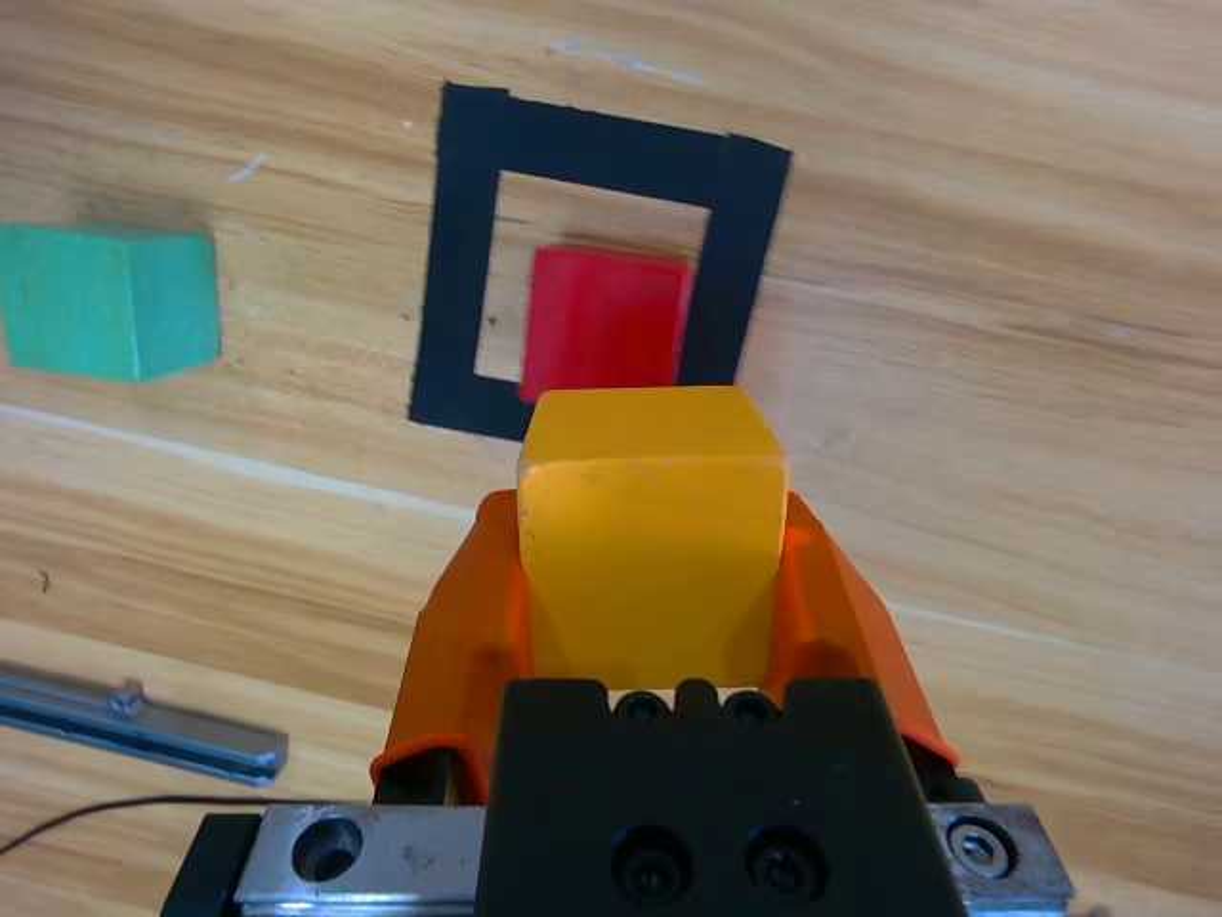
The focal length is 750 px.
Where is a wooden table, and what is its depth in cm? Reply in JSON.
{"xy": [991, 342], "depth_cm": 22.2}
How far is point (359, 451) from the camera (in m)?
0.26
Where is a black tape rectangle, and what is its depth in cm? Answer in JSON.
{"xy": [453, 270], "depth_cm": 23.2}
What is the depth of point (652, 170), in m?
0.22
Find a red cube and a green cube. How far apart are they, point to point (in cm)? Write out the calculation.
Red cube: at (602, 321), depth ≈ 20.0 cm
Green cube: at (107, 302), depth ≈ 20.5 cm
Difference in the image plane ≈ 13.7 cm
Depth difference = 20.5 − 20.0 = 0.5 cm
Straight-line distance = √(difference in the image plane² + depth difference²) = √(13.7² + 0.5²) = 13.7 cm
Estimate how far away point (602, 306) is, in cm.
19.8
